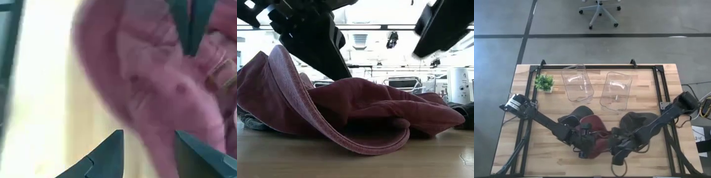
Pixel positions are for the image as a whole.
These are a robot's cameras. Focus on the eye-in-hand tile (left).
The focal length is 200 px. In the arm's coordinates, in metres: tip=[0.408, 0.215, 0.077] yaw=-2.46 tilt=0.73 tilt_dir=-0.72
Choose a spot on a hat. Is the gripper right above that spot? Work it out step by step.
Hat: pixel (196, 94)
Going straight down, the gripper lands at: (157, 154)
Gap right in the image ~ 0.031 m
Gap up in the image ~ 0.038 m
Image right, in the arm's axes = (cos(yaw), sin(yaw)) = (cos(-2.46), sin(-2.46)) = (-0.777, -0.630)
Image up, in the arm's axes = (-sin(yaw), cos(yaw)) = (0.630, -0.777)
Move = gap right * image right + gap up * image up = 0.031 * (-0.777, -0.630) + 0.038 * (0.630, -0.777) = (0.000, -0.049) m
New position = tip + move = (0.408, 0.215) + (0.000, -0.049) = (0.408, 0.166) m
Distance to move = sqrt(0.000**2 + (-0.049)**2) = 0.049 m
Lined up (within 0.02 m)? 0.049 >= 0.02, so no
